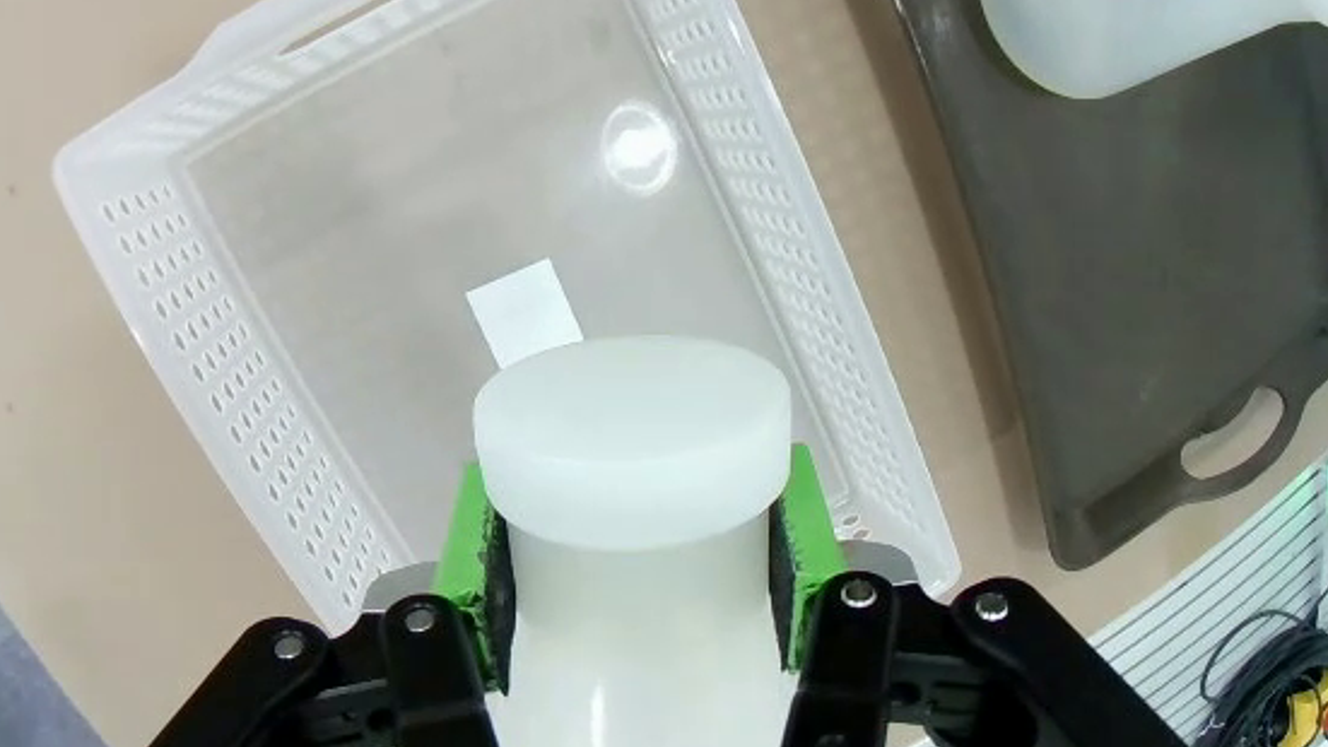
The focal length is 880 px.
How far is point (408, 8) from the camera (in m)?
0.29
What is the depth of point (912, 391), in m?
0.36
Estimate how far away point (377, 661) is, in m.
0.10
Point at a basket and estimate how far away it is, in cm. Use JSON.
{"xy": [288, 324], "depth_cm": 32.5}
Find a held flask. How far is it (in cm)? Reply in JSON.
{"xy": [637, 471], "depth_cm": 12.2}
